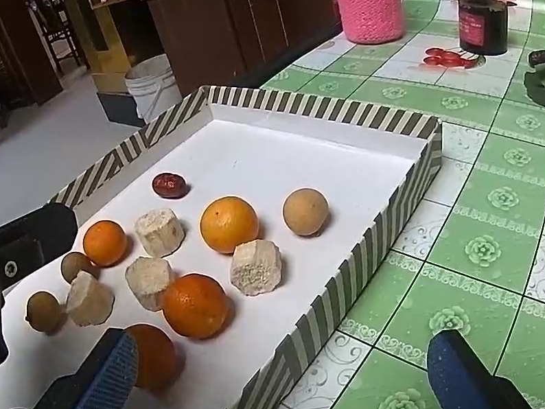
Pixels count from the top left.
(1) At what distance from the camera does the round yellow-brown fruit located at (305,209) appear?
(A) 19.7 in (B) 9.4 in
Solution: B
(2) At what distance from the camera does the dark jar appear?
(A) 10.0 in (B) 21.3 in (C) 14.6 in
Solution: C
(3) I'm wondering whether the round yellow-brown fruit located at (305,209) is less wide than 0.55 in.
(A) No (B) Yes
Solution: A
(4) Determine the distance from the dark jar located at (484,17) to the round yellow-brown fruit located at (305,209).
(A) 7.3 in (B) 12.5 in (C) 21.2 in
Solution: B
